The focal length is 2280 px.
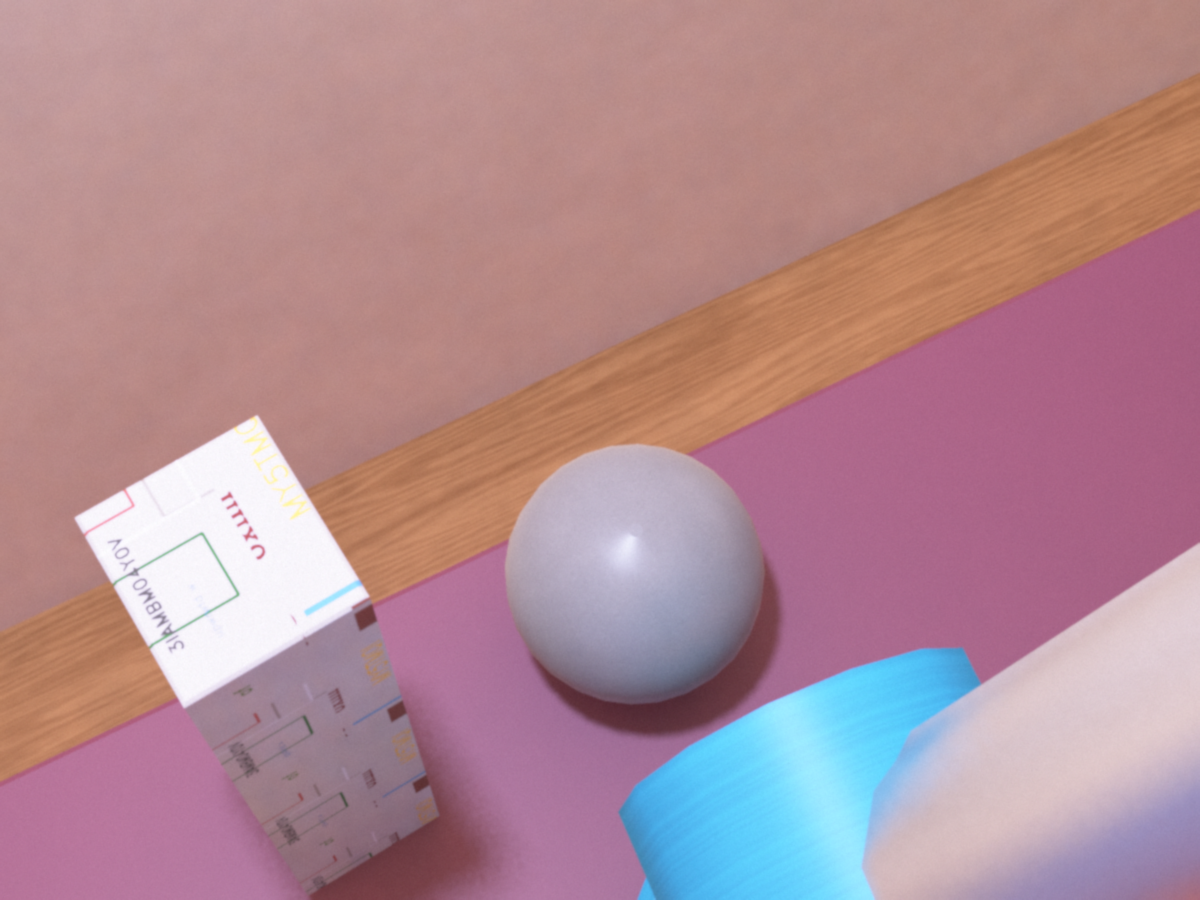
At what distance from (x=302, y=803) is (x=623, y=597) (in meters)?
0.09

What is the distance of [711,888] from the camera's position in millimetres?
467

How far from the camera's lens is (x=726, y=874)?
0.46m

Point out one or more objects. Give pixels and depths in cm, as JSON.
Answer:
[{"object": "box", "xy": [269, 649], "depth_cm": 42.1}]

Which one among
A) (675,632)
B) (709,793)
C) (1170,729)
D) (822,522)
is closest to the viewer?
(1170,729)

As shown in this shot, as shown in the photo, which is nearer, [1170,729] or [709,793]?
[1170,729]

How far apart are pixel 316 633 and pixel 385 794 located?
0.436 feet

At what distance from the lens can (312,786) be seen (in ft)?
1.67

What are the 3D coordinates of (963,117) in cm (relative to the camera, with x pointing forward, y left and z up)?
(138.4, -22.1, 20.2)

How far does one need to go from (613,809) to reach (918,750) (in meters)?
0.16

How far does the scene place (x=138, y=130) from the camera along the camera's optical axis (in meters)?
0.97

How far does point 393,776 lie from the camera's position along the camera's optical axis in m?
0.54

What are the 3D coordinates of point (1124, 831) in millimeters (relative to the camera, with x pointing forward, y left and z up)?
(410, -94, -69)

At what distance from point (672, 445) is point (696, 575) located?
85.3cm

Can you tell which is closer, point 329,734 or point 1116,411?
point 329,734

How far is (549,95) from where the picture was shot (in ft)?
3.67

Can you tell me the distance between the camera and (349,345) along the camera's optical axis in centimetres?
125.4

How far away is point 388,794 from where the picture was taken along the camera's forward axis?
550 mm
